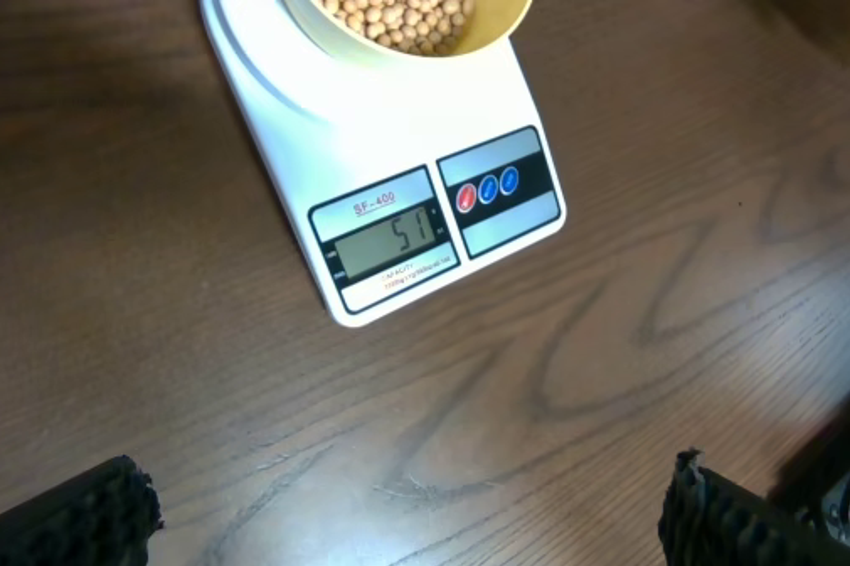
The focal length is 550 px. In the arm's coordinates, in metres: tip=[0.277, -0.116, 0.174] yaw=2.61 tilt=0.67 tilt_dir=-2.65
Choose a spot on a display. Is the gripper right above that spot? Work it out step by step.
Display: pixel (399, 234)
Where the gripper would land: (268, 408)
Offset right in the image ≈ 0.058 m
Offset up in the image ≈ 0.086 m
Image right, in the arm's axes = (cos(yaw), sin(yaw)) = (cos(2.61), sin(2.61)) = (-0.862, 0.507)
Image up, in the arm's axes = (-sin(yaw), cos(yaw)) = (-0.507, -0.862)
Move = offset right × image right + offset up × image up = 0.058 × (-0.862, 0.507) + 0.086 × (-0.507, -0.862) = (-0.094, -0.045) m
Goal = tip + move = (0.277, -0.116) + (-0.094, -0.045) = (0.183, -0.161) m
Length of the move = √((-0.094)² + (-0.045)²) = 0.104 m
Lined up (within 0.02 m)? 0.104 ≥ 0.02, so no
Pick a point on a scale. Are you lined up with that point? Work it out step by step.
Scale: pixel (406, 157)
Where the gripper would land: (268, 408)
Offset right in the image ≈ 0.060 m
Offset up in the image ≈ 0.125 m
Image right, in the arm's axes = (cos(yaw), sin(yaw)) = (cos(2.61), sin(2.61)) = (-0.862, 0.507)
Image up, in the arm's axes = (-sin(yaw), cos(yaw)) = (-0.507, -0.862)
Move = offset right × image right + offset up × image up = 0.060 × (-0.862, 0.507) + 0.125 × (-0.507, -0.862) = (-0.115, -0.077) m
Goal = tip + move = (0.277, -0.116) + (-0.115, -0.077) = (0.162, -0.193) m
Length of the move = √((-0.115)² + (-0.077)²) = 0.138 m
Lined up (within 0.02 m)? 0.138 ≥ 0.02, so no
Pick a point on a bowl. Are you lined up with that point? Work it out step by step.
Bowl: pixel (325, 34)
Where the gripper would land: (268, 408)
Offset right in the image ≈ 0.008 m
Offset up in the image ≈ 0.153 m
Image right, in the arm's axes = (cos(yaw), sin(yaw)) = (cos(2.61), sin(2.61)) = (-0.862, 0.507)
Image up, in the arm's axes = (-sin(yaw), cos(yaw)) = (-0.507, -0.862)
Move = offset right × image right + offset up × image up = 0.008 × (-0.862, 0.507) + 0.153 × (-0.507, -0.862) = (-0.084, -0.128) m
Goal = tip + move = (0.277, -0.116) + (-0.084, -0.128) = (0.193, -0.244) m
Length of the move = √((-0.084)² + (-0.128)²) = 0.153 m
Lined up (within 0.02 m)? 0.153 ≥ 0.02, so no
